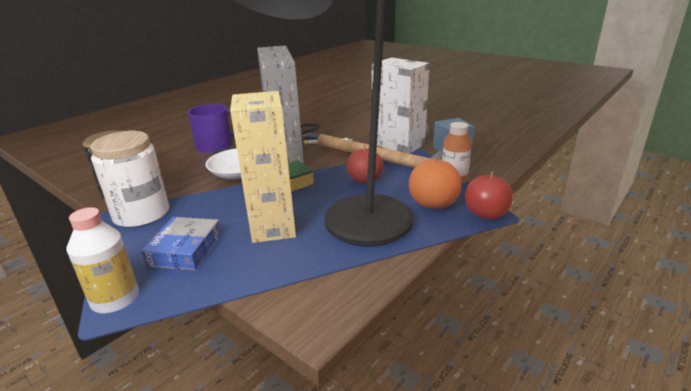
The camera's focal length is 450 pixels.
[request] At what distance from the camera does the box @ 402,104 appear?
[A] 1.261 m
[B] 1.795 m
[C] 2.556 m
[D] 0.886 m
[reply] [D]
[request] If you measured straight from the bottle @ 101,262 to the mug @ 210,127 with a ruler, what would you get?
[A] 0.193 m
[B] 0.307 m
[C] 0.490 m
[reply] [C]
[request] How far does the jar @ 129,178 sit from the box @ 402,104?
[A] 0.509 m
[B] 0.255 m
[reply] [A]
